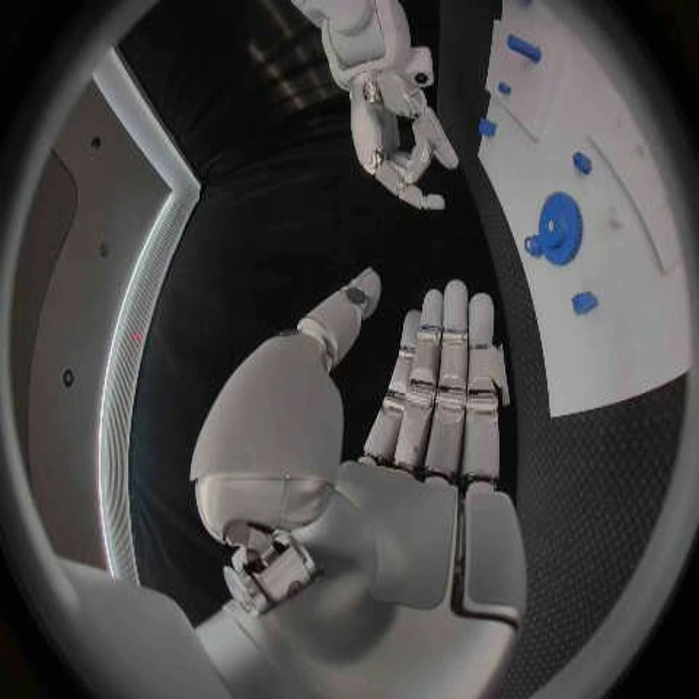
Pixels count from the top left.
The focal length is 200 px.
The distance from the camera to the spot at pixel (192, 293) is 81.7 cm.
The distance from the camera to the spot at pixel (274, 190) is 101.0 cm.
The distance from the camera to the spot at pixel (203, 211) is 111.3 cm.
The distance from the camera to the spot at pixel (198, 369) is 66.4 cm.
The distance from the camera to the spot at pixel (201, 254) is 91.8 cm.
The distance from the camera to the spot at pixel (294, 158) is 112.2 cm.
